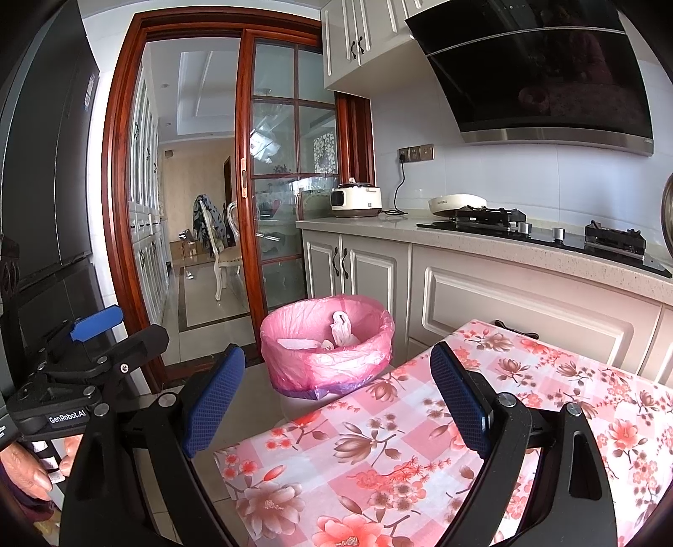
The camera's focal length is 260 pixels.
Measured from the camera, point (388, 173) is 5.0 feet away.
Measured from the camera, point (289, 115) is 4.5 feet away.
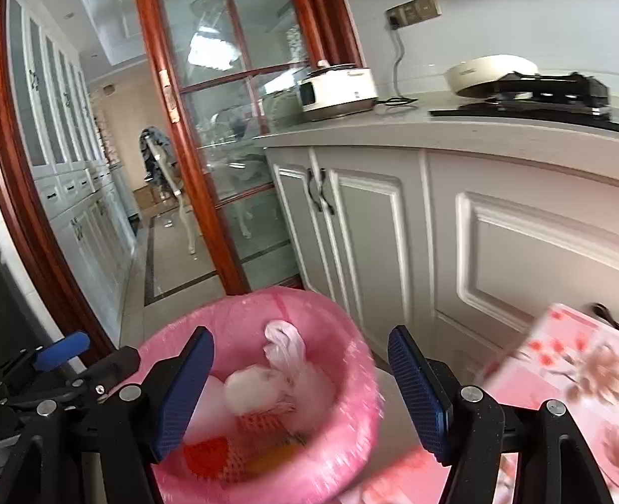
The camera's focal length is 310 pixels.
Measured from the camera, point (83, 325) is 3.5 feet away.
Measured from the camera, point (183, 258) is 8.1 feet away.
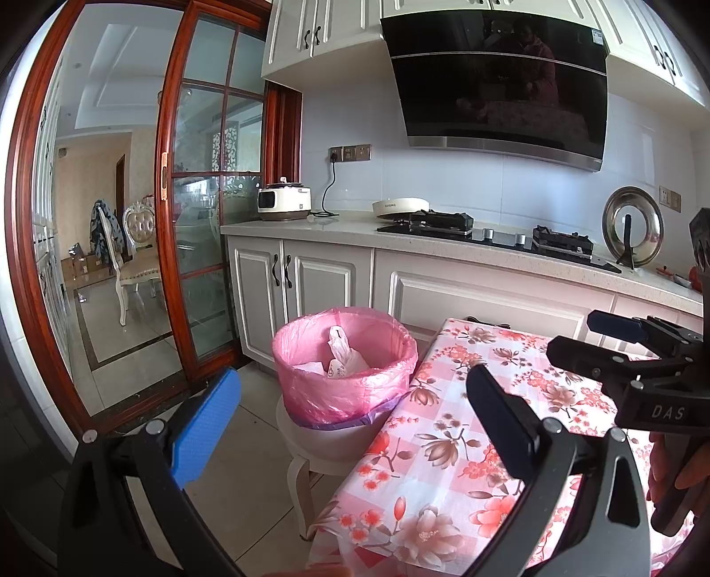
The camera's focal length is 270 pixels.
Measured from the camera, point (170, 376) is 4.2 feet away.
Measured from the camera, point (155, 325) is 6.1 feet away.
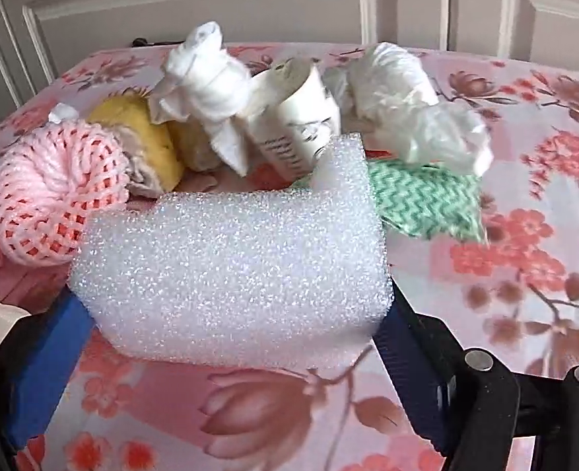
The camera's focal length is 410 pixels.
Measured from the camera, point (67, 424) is 0.5 feet away.
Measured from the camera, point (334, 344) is 0.4 feet away.
